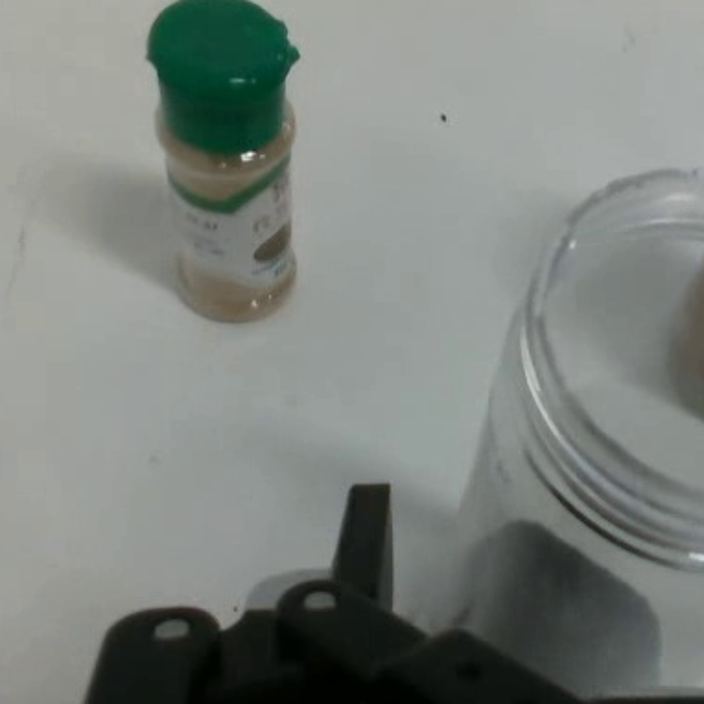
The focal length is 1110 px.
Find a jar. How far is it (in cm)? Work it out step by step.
Pixel: (223, 54)
Edges: (166, 158), (288, 158)
Size in the image = 288 − 166 = 122 px
Physical size ≈ 3.3 cm
Distance = focal length × physical size / size in the image = 1110 × 3.3 / 122 = 30.0 cm
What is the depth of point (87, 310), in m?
0.361
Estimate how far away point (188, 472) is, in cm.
33.7
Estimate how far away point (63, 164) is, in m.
0.390
